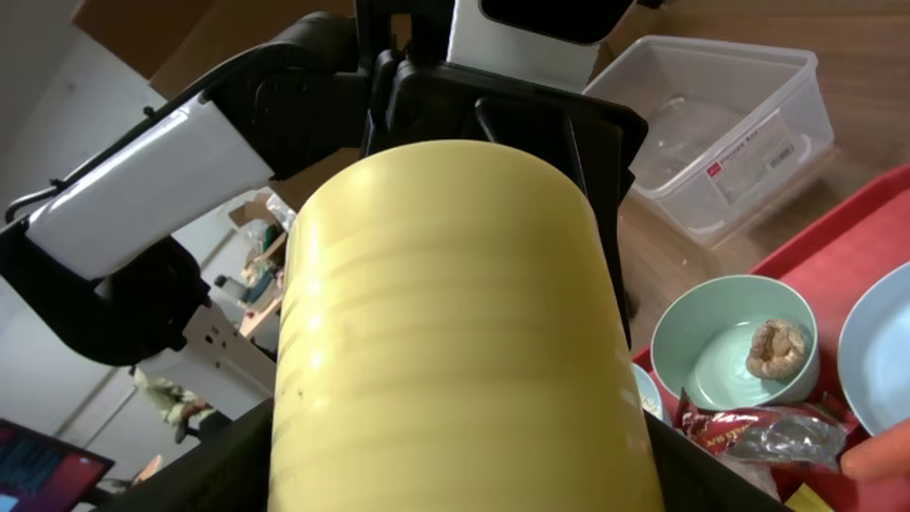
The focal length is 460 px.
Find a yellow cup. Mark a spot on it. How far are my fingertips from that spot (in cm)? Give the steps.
Where the fingertips would meet: pixel (449, 424), depth ~ 9.5 cm
Yellow cup: pixel (457, 396), depth ~ 6.1 cm
Forward = object depth - fingertip depth = 6.1 - 9.5 = -3.4 cm
Right of the fingertips ~ 0.1 cm
Down from the fingertips ~ -1.6 cm
Straight-line distance = sqrt(forward**2 + right**2 + down**2) = sqrt((-3.4)**2 + 0.1**2 + (-1.6)**2) = 3.8 cm
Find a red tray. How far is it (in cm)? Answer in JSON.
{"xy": [850, 248], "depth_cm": 37.4}
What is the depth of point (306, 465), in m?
0.064
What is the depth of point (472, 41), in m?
0.142
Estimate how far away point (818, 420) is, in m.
0.294
